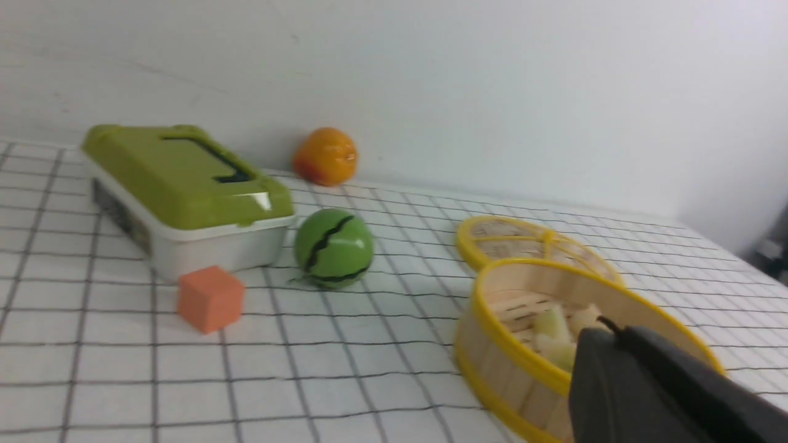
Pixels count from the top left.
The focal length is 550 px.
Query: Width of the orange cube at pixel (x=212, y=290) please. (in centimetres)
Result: Approximately 5.2 cm
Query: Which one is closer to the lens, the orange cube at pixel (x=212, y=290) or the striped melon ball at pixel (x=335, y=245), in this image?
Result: The orange cube
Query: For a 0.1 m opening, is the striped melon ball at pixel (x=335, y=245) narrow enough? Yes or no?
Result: Yes
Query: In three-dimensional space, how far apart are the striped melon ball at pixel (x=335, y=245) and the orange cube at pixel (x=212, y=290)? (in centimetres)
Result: Approximately 12.0 cm
